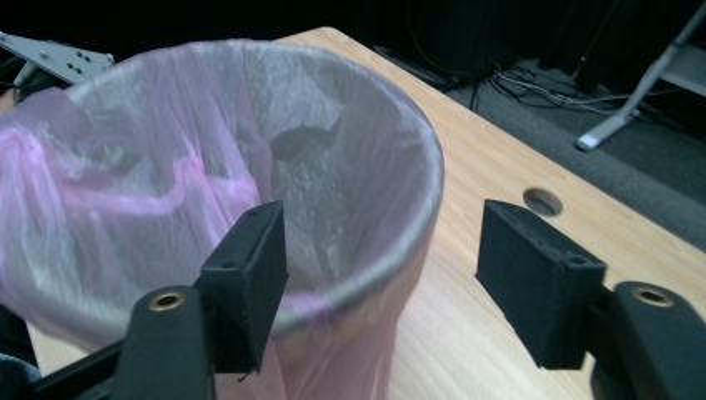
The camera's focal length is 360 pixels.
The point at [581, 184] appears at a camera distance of forty-eight centimetres.
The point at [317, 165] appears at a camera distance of twenty-six centimetres.
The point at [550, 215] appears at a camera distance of forty-four centimetres.
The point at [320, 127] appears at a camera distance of twenty-five centimetres.
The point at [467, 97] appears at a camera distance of one hundred eighty-one centimetres.
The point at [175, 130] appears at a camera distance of twenty-two centimetres.
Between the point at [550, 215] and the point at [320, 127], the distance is thirty-three centimetres.
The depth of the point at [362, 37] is one hundred seventy centimetres.
